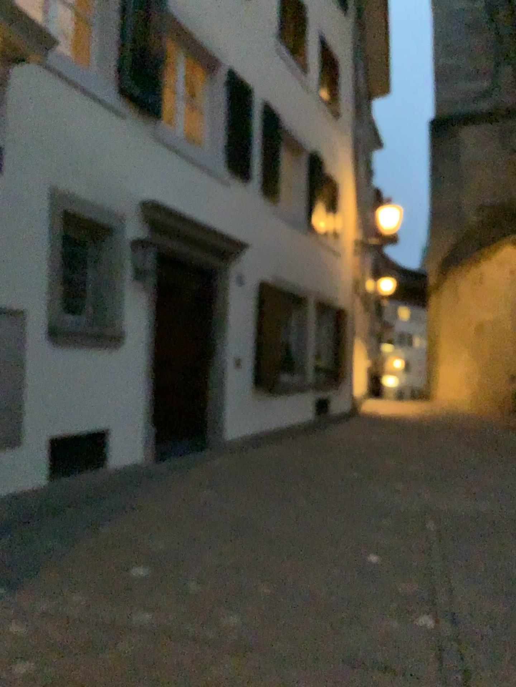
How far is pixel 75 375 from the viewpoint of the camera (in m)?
4.96

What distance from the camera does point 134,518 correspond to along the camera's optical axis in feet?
14.8

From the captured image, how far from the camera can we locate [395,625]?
300 cm

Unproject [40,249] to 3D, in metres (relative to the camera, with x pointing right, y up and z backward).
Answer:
(-1.68, 0.67, -4.54)

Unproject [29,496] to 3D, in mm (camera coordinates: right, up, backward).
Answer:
(-1755, -1241, -4527)

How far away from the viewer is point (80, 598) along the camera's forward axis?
3115 mm

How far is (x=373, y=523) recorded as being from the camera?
473 cm

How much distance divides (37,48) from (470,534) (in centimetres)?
437

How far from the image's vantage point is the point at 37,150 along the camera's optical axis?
14.8 ft

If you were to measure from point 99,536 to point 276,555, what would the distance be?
123 cm

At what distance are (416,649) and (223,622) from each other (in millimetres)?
937

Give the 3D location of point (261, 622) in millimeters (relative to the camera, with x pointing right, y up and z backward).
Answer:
(19, -1443, -2947)

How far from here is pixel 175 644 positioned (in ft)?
8.85

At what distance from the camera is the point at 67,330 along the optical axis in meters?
4.87

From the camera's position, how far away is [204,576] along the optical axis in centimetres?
347
